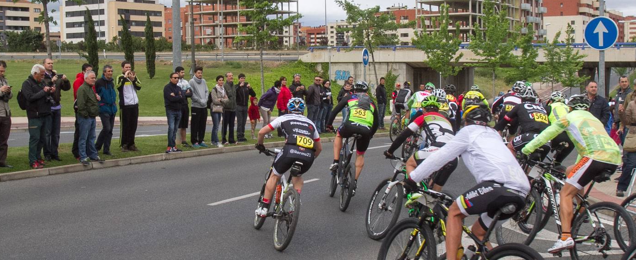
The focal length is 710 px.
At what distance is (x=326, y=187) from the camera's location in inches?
494

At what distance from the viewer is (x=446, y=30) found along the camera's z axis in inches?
1847

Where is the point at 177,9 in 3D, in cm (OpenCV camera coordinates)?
(-396, -341, 2004)

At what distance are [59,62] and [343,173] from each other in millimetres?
60453

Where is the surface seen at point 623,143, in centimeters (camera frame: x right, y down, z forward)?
(509, 23, 1203)

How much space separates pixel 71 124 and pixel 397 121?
11730mm

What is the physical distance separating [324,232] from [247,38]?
30.5 meters

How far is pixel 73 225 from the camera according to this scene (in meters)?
9.11

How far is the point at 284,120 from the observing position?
857 cm

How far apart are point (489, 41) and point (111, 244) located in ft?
129

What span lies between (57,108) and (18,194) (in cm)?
318

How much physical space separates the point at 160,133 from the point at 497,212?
18331 millimetres

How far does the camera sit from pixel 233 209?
1035 cm

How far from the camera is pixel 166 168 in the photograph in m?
14.7

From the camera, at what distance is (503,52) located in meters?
44.7

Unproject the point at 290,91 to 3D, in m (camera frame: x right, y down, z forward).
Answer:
(-0.94, -1.32, 24.16)

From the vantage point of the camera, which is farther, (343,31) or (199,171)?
(343,31)

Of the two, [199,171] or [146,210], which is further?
[199,171]

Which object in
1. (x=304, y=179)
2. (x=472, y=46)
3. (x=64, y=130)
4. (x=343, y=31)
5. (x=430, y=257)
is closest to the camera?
(x=430, y=257)

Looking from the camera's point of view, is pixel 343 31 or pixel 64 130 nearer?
pixel 64 130

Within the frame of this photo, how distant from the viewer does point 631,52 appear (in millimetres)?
59054

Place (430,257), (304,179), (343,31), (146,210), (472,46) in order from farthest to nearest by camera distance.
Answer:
(343,31) → (472,46) → (304,179) → (146,210) → (430,257)

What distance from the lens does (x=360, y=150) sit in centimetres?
1105
